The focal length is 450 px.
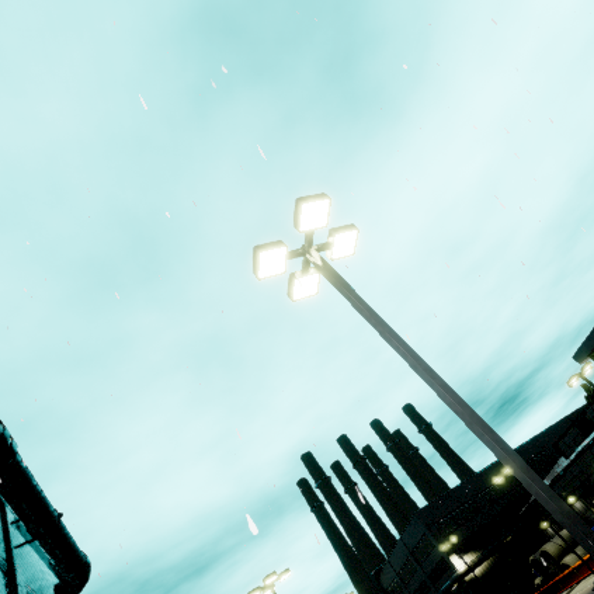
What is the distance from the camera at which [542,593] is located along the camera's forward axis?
127 feet

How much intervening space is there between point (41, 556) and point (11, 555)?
208 inches

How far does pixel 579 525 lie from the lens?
17.2 feet

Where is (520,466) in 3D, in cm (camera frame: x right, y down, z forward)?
(310, 235, 584)

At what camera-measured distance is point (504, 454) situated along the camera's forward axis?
235 inches

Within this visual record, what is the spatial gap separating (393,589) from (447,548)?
2094 centimetres

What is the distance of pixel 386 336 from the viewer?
25.5 ft

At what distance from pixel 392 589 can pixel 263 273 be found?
73702 mm

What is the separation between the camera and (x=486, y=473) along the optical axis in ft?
192

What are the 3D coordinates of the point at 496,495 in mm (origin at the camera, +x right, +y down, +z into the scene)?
(26710, 26454, 56206)

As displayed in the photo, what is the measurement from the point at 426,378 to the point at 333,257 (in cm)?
390

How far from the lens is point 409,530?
5598 centimetres

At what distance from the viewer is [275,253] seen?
9.14 m

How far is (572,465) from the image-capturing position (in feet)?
141

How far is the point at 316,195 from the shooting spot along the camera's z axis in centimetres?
899

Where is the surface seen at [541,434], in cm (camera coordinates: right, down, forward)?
(3709, 2091, 6415)

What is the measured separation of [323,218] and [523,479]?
5.89 metres

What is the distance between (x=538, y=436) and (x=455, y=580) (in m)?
27.0
